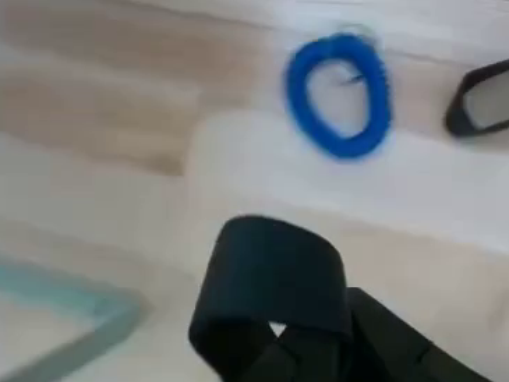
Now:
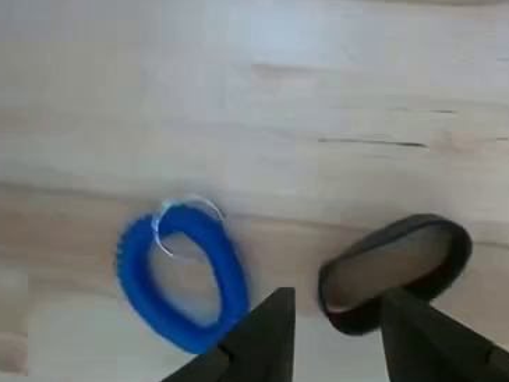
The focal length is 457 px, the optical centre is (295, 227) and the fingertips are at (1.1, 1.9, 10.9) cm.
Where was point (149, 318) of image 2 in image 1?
[306, 124]
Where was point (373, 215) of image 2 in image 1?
[497, 55]
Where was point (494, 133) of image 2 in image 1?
out of view
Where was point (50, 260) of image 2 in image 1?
[224, 78]
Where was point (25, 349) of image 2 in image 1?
[187, 153]
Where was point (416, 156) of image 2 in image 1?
out of view
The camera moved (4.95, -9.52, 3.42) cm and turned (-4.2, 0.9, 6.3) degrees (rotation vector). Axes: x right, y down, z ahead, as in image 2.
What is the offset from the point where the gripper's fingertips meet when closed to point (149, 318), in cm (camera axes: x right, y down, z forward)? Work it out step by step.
Match in image 1: (306, 124)
Lens distortion: small
Without the rotation = (306, 124) rotated by (4.2, -0.9, -6.3) degrees = (286, 88)
Parallax in y = 88 - 318 = -230 px
Pixels from centre = 88 - 227 = -139 px
Depth = (focal length * move down - pixels from centre * move ahead) / parallax = (457 * (-9.52) - (-139) * 3.42) / (-230) = (-4350.64 - (-475.38)) / (-230) = -3875.26 / (-230) = 16.8 cm
Right of the camera = (x - centre x) * depth / focal length = (149 - 295) * 16.8 / 457 = -5.4 cm
Down from the camera = (y - centre y) * depth / focal length = (318 - 227) * 16.8 / 457 = 3.3 cm
Offset = (right, down, depth) - fingertips = (-5.4, 3.3, 16.8) - (1.1, 1.9, 10.9) = (-6.5, 1.4, 5.9) cm
Between the fingers? no
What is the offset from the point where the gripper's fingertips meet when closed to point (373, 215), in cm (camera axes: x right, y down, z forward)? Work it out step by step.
Match in image 1: (497, 55)
Lens distortion: small
Without the rotation = (497, 55) rotated by (4.2, -0.9, -6.3) degrees = (473, -5)
Parallax in y = -5 - 215 = -220 px
Pixels from centre = -5 - 227 = -232 px
Depth = (focal length * move down - pixels from centre * move ahead) / parallax = (457 * (-9.52) - (-232) * 3.42) / (-220) = (-4350.64 - (-793.44)) / (-220) = -3557.2 / (-220) = 16.2 cm
Right of the camera = (x - centre x) * depth / focal length = (373 - 295) * 16.2 / 457 = 2.8 cm
Down from the camera = (y - centre y) * depth / focal length = (215 - 227) * 16.2 / 457 = -0.4 cm
Offset = (right, down, depth) - fingertips = (2.8, -0.4, 16.2) - (1.1, 1.9, 10.9) = (1.7, -2.3, 5.3) cm
Between the fingers? no
